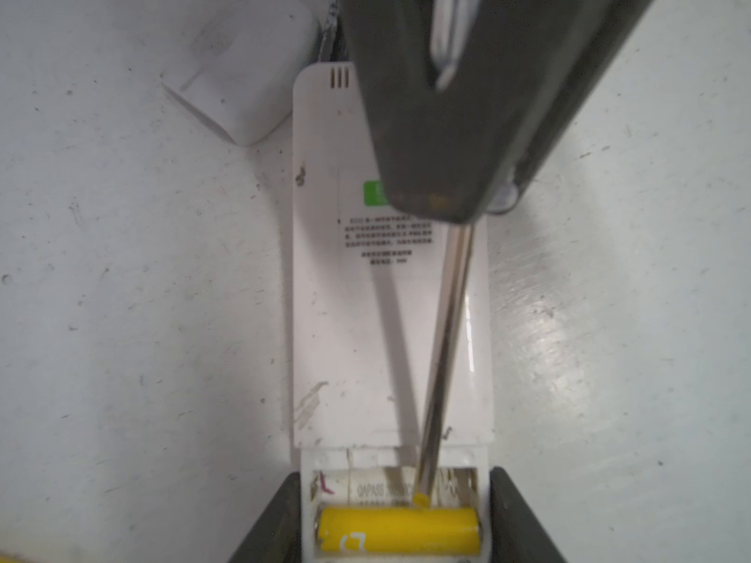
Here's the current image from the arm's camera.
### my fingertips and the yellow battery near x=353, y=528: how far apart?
1.9 centimeters

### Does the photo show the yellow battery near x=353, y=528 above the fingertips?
no

